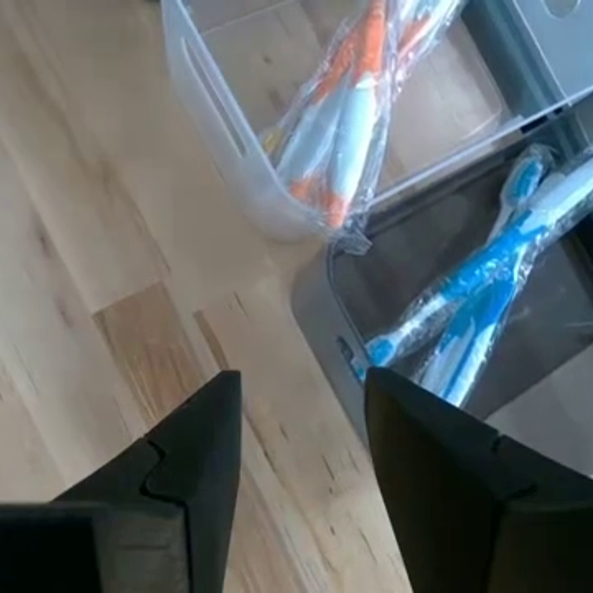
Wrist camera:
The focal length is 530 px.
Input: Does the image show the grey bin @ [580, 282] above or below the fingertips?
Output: above
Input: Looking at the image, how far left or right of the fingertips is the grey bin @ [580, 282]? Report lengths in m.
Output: right by 0.180 m
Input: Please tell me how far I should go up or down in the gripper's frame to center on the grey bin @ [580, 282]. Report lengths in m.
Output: down by 0.046 m
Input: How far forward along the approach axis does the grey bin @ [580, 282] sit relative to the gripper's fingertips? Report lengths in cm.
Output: 20.2 cm
